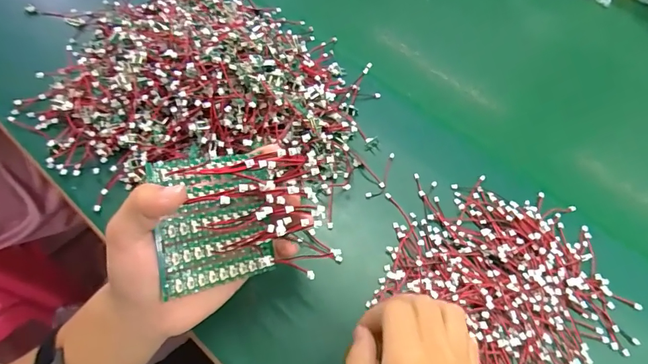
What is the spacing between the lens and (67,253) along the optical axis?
1.082 metres

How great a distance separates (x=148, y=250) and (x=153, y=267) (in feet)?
0.038

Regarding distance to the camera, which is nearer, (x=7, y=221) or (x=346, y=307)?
(x=346, y=307)

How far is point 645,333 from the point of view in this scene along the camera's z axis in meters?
0.329

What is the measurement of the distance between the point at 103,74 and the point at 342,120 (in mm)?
242

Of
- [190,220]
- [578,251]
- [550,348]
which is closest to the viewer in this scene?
[190,220]

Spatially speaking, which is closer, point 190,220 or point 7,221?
point 190,220

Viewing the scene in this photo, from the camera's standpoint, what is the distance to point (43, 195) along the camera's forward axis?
0.638 metres

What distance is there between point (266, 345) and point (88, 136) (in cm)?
25.5

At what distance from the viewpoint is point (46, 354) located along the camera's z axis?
0.297m

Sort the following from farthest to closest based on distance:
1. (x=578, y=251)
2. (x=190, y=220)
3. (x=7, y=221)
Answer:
1. (x=7, y=221)
2. (x=578, y=251)
3. (x=190, y=220)

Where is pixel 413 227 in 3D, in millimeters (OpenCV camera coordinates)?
(78, 39, 368)

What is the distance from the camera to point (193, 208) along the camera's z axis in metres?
0.278

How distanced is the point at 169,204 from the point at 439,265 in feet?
0.707

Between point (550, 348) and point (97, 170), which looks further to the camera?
point (97, 170)

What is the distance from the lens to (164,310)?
27.5cm

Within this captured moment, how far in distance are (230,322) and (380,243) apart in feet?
0.452

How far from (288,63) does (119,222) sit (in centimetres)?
21.7

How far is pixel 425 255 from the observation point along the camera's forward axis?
1.146 ft

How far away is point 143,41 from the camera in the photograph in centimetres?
40.0

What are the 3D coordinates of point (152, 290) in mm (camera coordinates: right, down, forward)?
(-108, 69, 268)

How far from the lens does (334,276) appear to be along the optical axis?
349mm

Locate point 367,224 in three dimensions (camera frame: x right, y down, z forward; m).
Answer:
(0.038, 0.037, 0.371)
